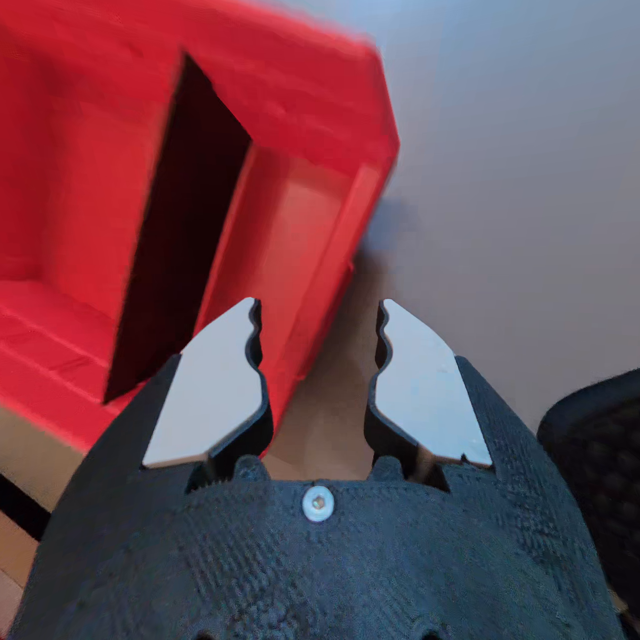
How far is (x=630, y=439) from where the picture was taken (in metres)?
0.161

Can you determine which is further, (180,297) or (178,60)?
(180,297)

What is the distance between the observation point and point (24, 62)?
19.4cm

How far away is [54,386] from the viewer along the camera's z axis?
17.4 cm

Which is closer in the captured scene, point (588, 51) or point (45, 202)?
point (588, 51)

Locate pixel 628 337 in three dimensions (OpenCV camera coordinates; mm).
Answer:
(194, 11, 168)

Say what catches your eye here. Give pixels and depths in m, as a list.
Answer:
- pale grey table (519, 138): 0.163 m
- red bin (277, 86): 0.117 m
- black divider (187, 225): 0.166 m

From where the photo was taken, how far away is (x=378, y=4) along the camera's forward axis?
0.545 ft

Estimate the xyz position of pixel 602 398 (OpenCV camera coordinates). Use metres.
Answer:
(0.175, 0.048, 0.166)

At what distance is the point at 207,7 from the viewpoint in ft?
0.308

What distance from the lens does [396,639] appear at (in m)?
0.036

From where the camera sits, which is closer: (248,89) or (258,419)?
(258,419)

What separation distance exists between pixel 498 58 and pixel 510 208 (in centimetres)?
8.5

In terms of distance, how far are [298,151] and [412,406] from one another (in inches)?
6.84

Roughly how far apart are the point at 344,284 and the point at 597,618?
0.519ft

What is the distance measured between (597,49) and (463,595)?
0.835ft

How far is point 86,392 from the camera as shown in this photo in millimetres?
178

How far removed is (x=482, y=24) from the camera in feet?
0.514
